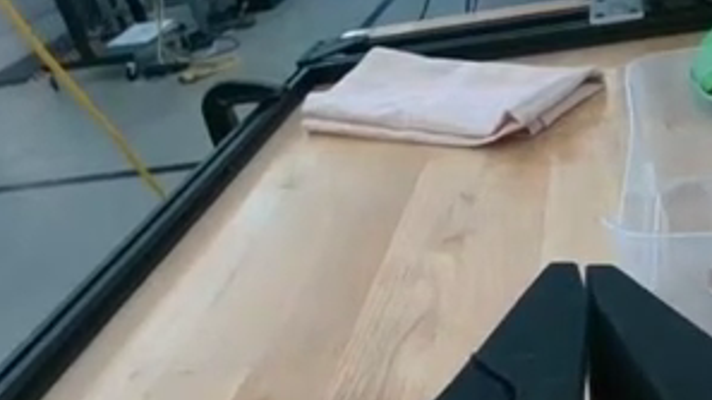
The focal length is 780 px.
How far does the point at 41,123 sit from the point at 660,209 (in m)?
4.070

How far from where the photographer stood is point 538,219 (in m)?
0.459

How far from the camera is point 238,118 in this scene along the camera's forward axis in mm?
750

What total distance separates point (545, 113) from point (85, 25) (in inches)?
168.42

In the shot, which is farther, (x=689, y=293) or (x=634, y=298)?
(x=689, y=293)

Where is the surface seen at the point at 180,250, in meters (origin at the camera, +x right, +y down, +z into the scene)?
(-0.113, 0.033, 0.557)

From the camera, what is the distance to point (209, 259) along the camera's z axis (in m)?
0.530

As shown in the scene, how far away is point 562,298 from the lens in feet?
0.297

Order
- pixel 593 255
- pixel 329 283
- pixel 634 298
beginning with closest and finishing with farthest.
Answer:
pixel 634 298, pixel 593 255, pixel 329 283

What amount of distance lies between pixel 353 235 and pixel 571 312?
1.381 feet

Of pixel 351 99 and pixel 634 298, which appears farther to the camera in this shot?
pixel 351 99

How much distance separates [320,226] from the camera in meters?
0.532

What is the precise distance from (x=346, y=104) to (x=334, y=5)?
365.6 centimetres

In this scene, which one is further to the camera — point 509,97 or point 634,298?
point 509,97

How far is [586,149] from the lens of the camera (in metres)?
0.520

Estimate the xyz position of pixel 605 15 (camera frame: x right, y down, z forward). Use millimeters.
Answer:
(236, -176, 706)

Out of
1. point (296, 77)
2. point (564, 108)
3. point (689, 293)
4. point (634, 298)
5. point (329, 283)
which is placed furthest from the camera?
point (296, 77)

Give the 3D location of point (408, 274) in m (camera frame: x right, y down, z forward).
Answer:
(0.032, 0.042, 0.447)

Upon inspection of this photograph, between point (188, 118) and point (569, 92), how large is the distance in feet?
10.075

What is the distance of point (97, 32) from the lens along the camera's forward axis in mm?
4546

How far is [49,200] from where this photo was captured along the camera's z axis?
10.461 ft

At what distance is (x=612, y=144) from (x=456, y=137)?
120 millimetres

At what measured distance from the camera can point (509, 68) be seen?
653mm
